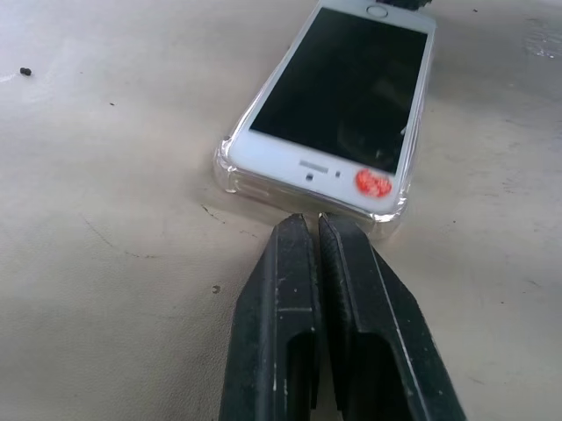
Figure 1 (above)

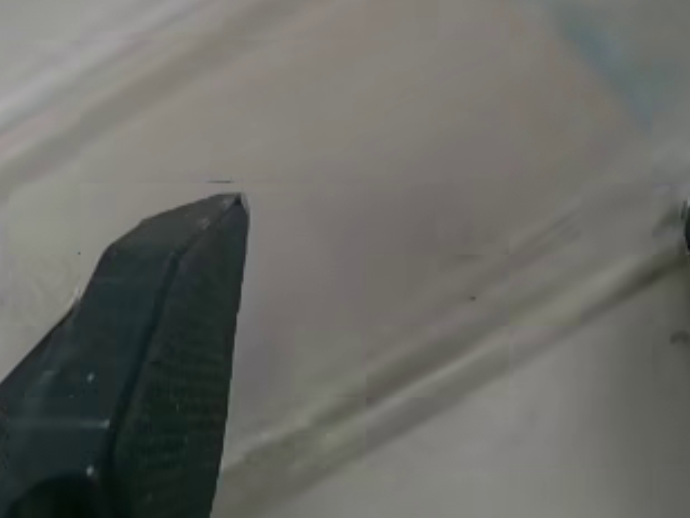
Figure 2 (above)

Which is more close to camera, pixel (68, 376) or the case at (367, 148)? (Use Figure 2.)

Should be pixel (68, 376).

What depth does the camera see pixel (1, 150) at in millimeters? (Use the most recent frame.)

About 118 mm from the camera.

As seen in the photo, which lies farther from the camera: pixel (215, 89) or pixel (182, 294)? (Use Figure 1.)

Pixel (215, 89) sits farther back.

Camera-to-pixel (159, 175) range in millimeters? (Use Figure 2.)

Depth: 114 mm.

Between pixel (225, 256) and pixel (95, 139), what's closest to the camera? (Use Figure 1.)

Should be pixel (225, 256).

